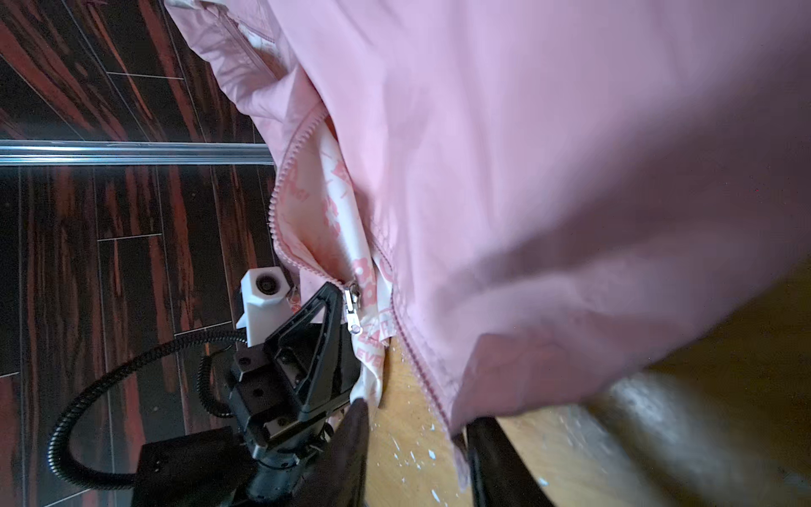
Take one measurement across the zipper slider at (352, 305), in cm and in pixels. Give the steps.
Physical size ≈ 3.5 cm
Opposite edges: (351, 284), (354, 334)
Size in the image = √((354 − 351)² + (334 − 284)²) = 50 px
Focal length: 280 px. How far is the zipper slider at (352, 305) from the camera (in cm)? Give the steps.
Distance = focal length × physical size ÷ size in the image = 280 × 3.5 ÷ 50 = 19.6 cm
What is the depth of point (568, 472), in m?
0.093
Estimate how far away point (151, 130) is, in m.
0.659
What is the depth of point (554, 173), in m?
0.074
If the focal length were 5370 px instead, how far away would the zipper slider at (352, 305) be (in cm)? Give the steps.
Distance = focal length × physical size ÷ size in the image = 5370 × 3.5 ÷ 50 = 375.9 cm
